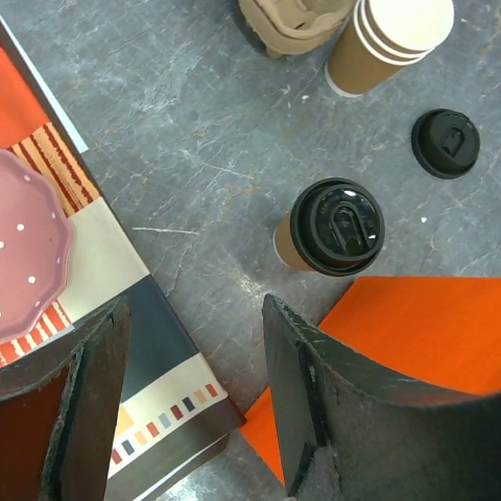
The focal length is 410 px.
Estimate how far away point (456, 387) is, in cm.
23.7
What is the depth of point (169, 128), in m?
0.446
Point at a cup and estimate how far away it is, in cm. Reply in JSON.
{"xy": [330, 235], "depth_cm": 34.8}
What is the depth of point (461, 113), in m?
0.518
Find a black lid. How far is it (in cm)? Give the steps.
Position in the image: (446, 138)
Endpoints: (412, 144), (479, 144)
Span in the image = 479 - 412 = 67 px
Actual span ≈ 8.3 cm
Distance from the camera = focal length · actual span / span in the image = 410 · 8.3 / 67 = 50.8 cm
